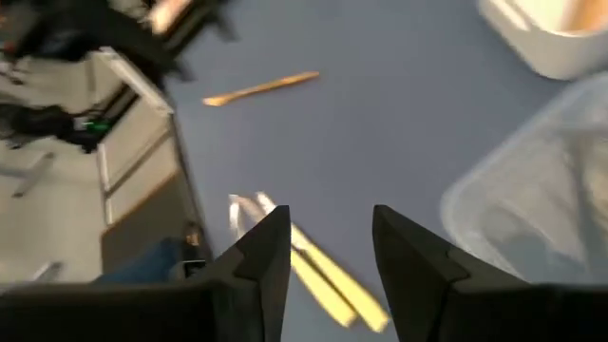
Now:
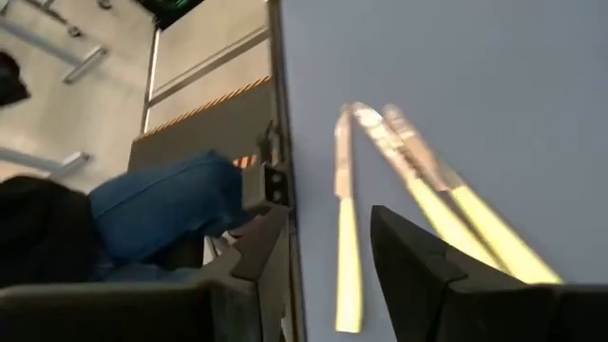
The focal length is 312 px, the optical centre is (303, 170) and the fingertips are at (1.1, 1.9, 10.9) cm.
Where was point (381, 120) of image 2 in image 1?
[255, 205]
